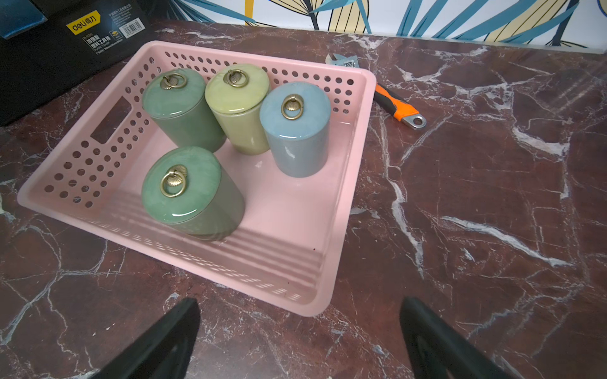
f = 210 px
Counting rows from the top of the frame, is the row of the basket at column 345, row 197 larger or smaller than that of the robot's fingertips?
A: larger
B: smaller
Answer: B
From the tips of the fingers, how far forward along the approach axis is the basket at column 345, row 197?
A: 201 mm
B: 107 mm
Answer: B
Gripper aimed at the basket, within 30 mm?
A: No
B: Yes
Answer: A
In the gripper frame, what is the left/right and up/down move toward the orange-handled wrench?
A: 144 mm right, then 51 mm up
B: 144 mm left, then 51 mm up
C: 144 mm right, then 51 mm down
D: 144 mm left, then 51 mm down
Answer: A
